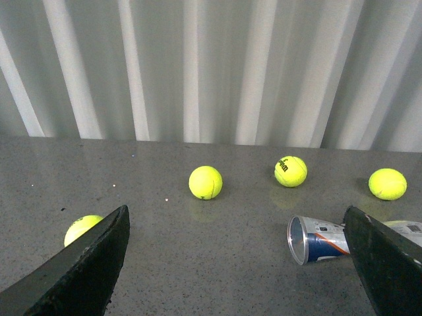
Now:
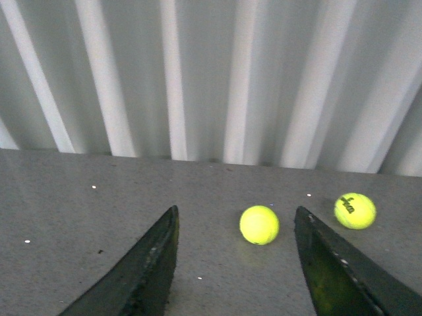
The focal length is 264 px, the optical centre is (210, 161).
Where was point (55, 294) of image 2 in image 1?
[19, 241]
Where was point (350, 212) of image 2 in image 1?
[285, 170]
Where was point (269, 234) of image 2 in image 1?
[212, 187]
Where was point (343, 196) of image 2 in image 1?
[281, 159]
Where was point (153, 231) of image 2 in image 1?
on the gripper
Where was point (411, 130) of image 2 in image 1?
[343, 108]
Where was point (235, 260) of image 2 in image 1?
[184, 212]
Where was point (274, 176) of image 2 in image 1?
[228, 151]
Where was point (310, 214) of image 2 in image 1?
on the gripper
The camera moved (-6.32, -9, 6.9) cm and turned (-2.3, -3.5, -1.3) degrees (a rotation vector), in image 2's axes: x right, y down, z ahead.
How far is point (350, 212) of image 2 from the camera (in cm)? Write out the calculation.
Same point in image 1: (285, 170)
Lens distortion: small
Without the rotation = (285, 170) rotated by (2.3, 3.5, 1.3) degrees = (303, 161)
Shift in y = 161 - 212 = -51 px
Pixels from centre = 161 - 161 = 0 px
Depth = (focal length * move down - pixels from centre * move ahead) / shift = (264 * (-9) - 0 * 6.9) / (-51) = (-2376 - 0) / (-51) = -2376 / (-51) = 46.6 cm
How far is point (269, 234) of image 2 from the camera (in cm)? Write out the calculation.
Same point in image 1: (212, 187)
Lens distortion: small
Without the rotation = (212, 187) rotated by (2.3, 3.5, 1.3) degrees = (228, 177)
Shift in y = 177 - 234 = -57 px
Pixels from centre = 177 - 161 = 16 px
Depth = (focal length * move down - pixels from centre * move ahead) / shift = (264 * (-9) - 16 * 6.9) / (-57) = (-2376 - 110.4) / (-57) = -2486.4 / (-57) = 43.6 cm
